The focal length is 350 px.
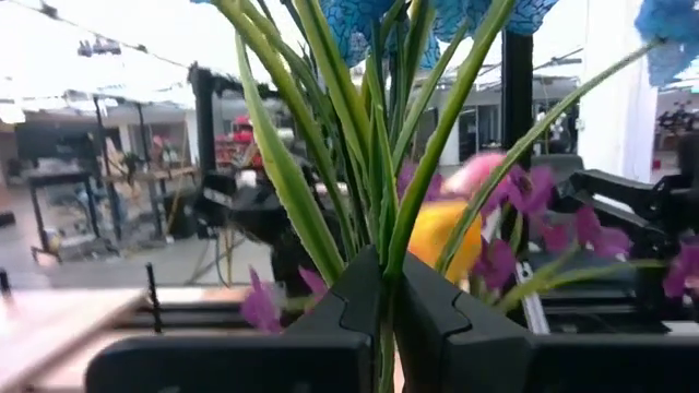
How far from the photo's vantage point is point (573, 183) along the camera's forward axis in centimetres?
74.1

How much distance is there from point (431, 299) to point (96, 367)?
0.055 metres

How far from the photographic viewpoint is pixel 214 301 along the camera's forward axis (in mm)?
685

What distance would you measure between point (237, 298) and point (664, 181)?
2.491ft

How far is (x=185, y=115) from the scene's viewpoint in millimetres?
3483

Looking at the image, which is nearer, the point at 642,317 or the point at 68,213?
the point at 642,317

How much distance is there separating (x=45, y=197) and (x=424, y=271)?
406.8cm

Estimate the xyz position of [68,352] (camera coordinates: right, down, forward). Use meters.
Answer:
(-0.278, 0.149, 0.342)

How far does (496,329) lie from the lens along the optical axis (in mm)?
59

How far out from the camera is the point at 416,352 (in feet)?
0.242

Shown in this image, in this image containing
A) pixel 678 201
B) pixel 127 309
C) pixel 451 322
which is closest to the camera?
pixel 451 322

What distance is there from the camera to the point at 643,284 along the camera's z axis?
567 mm

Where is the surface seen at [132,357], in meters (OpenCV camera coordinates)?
(-0.022, 0.016, 0.035)

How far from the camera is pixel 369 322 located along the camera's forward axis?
62 mm

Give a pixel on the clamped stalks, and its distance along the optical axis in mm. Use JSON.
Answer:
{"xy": [384, 262], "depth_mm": 94}

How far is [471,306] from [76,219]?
3.996 m

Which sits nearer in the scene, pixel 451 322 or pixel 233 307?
pixel 451 322

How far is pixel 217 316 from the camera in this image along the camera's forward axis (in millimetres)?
639
